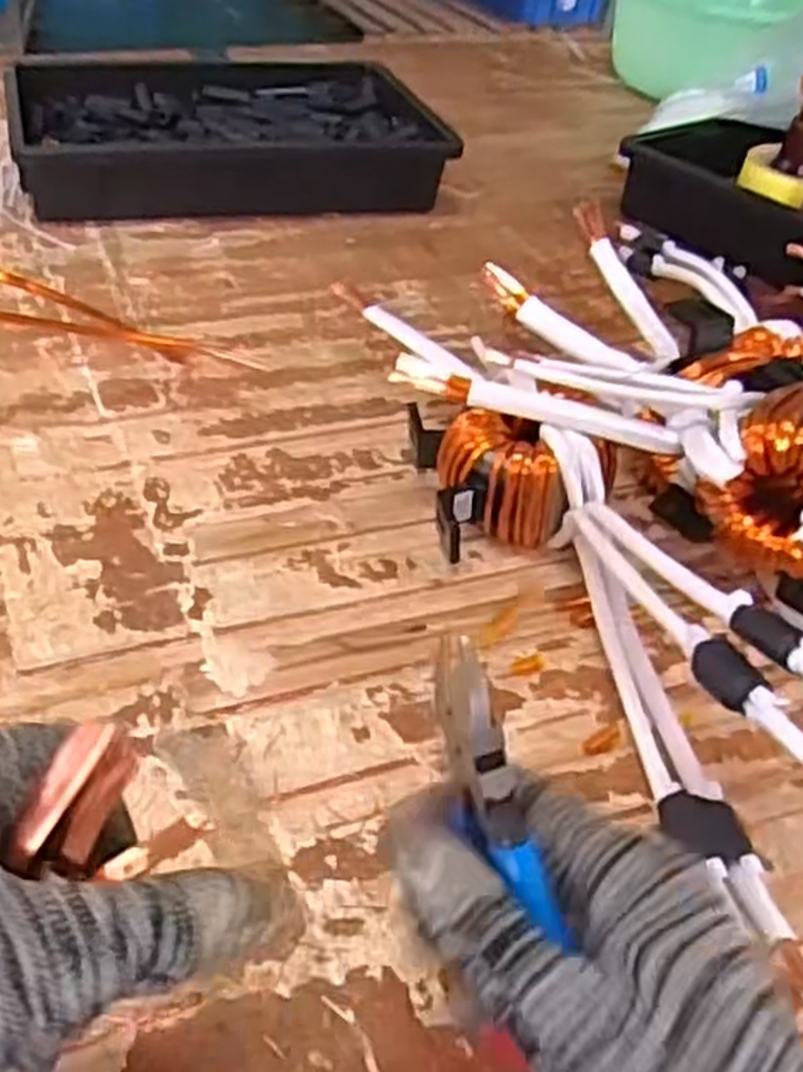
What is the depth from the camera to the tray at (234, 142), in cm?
90.3
